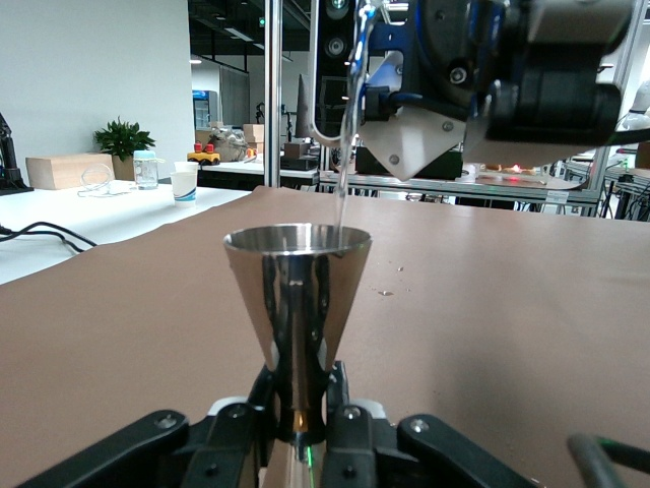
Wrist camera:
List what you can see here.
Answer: A metal jigger, black gripper fingers, a stream of clear liquid, robot hardware, a brown-covered table, a white table, a potted plant, paper cups, a clear jar, a wooden block, a yellow and red toy vehicle, cables and boxes.
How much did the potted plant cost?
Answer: Can't tell from the photo.
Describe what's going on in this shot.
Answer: A black gripper holds a shiny metal jigger upright over a brown-covered table while a stream of clear liquid pours into it from above.
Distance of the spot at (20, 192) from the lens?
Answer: Around 110.7 cm
